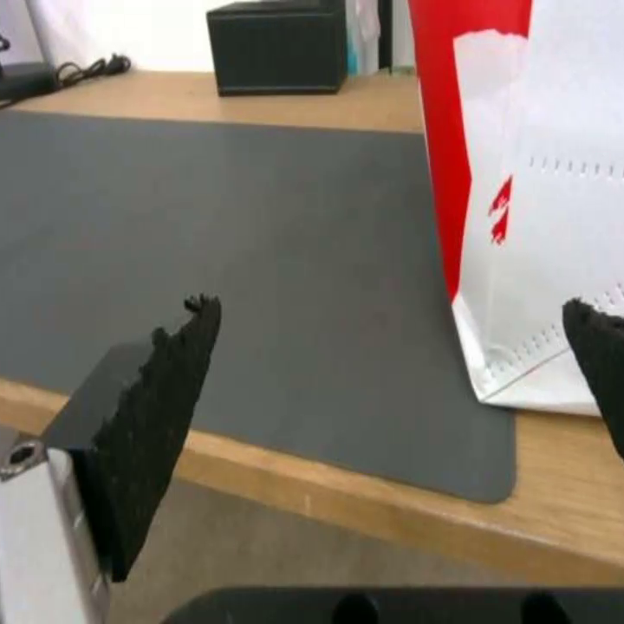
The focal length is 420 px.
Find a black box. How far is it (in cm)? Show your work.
Position in the image: (280, 46)
Endpoints: (211, 48), (345, 45)
Span in the image = √((345 - 211)² + (48 - 45)²) = 134 px
True span ≈ 21.4 cm
Depth = focal length · true span / span in the image = 420 · 21.4 / 134 = 67.1 cm
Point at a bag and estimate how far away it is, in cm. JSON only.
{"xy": [601, 133], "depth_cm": 16.3}
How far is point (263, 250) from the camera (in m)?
0.352
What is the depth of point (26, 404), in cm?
26.0
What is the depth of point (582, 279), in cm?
18.7
